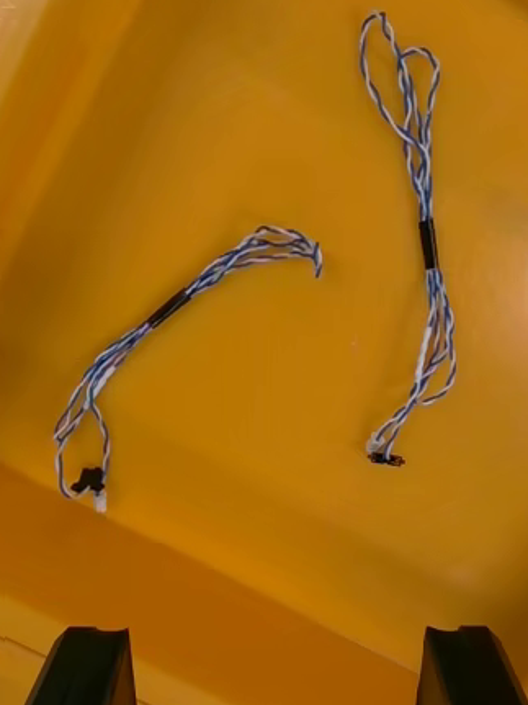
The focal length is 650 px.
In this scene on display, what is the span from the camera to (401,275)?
0.852ft

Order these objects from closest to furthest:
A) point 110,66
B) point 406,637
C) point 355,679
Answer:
point 110,66 → point 355,679 → point 406,637

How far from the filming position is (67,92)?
9.10 inches

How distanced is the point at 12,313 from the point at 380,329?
0.151 metres

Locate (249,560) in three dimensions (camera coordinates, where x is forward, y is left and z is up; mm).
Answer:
(297, 7, -94)

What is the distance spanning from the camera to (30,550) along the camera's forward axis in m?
0.253

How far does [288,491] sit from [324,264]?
0.102m

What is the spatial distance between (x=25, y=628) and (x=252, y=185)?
0.598 ft

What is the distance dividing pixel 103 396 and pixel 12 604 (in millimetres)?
85

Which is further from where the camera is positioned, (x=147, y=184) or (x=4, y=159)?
(x=147, y=184)

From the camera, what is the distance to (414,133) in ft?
0.800

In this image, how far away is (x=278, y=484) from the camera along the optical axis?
0.286m

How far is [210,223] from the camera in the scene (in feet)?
0.834

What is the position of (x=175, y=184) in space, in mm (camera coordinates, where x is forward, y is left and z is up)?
(250, 34, 66)

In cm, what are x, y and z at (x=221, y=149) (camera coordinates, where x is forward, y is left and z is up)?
(24.7, 1.6, 7.8)

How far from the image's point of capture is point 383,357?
0.882 ft

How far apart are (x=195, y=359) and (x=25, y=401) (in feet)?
0.246

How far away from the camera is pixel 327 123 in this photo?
0.800 feet

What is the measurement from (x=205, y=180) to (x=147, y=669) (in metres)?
0.183

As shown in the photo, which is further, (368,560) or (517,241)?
(368,560)

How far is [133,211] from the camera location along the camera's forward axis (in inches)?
9.97

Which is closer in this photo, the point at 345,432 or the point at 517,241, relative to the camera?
the point at 517,241

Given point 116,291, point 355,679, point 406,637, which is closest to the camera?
point 116,291
